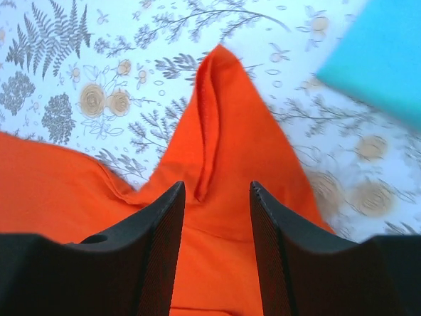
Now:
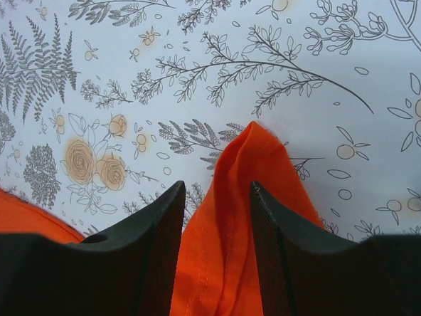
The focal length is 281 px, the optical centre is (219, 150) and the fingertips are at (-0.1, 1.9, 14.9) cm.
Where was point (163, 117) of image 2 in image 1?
[158, 55]
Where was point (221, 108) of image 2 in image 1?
[198, 43]
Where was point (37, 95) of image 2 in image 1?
[56, 56]
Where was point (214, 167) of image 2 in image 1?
[195, 82]
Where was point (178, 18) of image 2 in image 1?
out of view
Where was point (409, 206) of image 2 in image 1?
[312, 83]
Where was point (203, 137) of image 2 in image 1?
[186, 64]
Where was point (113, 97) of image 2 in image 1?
[120, 48]
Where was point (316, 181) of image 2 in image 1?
[260, 80]
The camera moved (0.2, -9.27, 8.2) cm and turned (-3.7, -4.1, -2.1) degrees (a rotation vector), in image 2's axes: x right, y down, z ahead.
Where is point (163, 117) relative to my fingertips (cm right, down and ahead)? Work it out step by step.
Match in image 1: (158, 55)
Lens distortion: small
With the camera's turn undone = (158, 55) rotated by (3.7, 4.1, 2.1) degrees = (181, 34)
Parallax in y = 34 - 117 = -83 px
Pixels from centre = 34 - 150 = -116 px
Depth = (focal length × move down - pixels from centre × move ahead) / parallax = (281 × (-9.27) - (-116) × 8.2) / (-83) = (-2604.87 - (-951.2)) / (-83) = -1653.67 / (-83) = 19.9 cm
Right of the camera = (x - centre x) × depth / focal length = (163 - 219) × 19.9 / 281 = -4.0 cm
Down from the camera = (y - centre y) × depth / focal length = (117 - 150) × 19.9 / 281 = -2.3 cm
From the fingertips = (right, down, depth) - fingertips = (-4.0, -2.3, 19.9) - (-0.1, 1.9, 14.9) = (-3.9, -4.2, 5.0) cm
Would the fingertips close on that exact spot? no
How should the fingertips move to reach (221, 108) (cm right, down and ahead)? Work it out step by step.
Match in image 1: (198, 43)
Lens distortion: small
With the camera's turn undone = (198, 43) rotated by (3.7, 4.1, 2.1) degrees = (222, 22)
Parallax in y = 22 - 108 = -86 px
Pixels from centre = 22 - 150 = -128 px
Depth = (focal length × move down - pixels from centre × move ahead) / parallax = (281 × (-9.27) - (-128) × 8.2) / (-86) = (-2604.87 - (-1049.6)) / (-86) = -1555.27 / (-86) = 18.1 cm
Right of the camera = (x - centre x) × depth / focal length = (221 - 219) × 18.1 / 281 = 0.1 cm
Down from the camera = (y - centre y) × depth / focal length = (108 - 150) × 18.1 / 281 = -2.7 cm
From the fingertips = (right, down, depth) - fingertips = (0.1, -2.7, 18.1) - (-0.1, 1.9, 14.9) = (0.2, -4.6, 3.2) cm
Would the fingertips close on that exact spot? no
